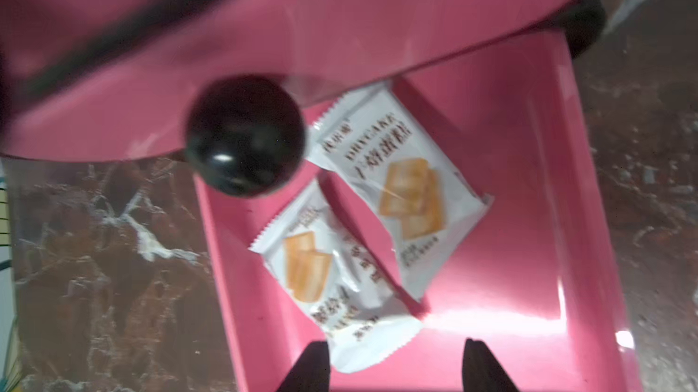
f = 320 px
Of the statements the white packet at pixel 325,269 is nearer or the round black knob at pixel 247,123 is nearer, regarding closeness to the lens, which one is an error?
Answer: The white packet is nearer
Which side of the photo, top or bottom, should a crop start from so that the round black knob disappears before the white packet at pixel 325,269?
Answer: Top
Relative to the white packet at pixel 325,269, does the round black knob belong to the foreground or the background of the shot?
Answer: The foreground
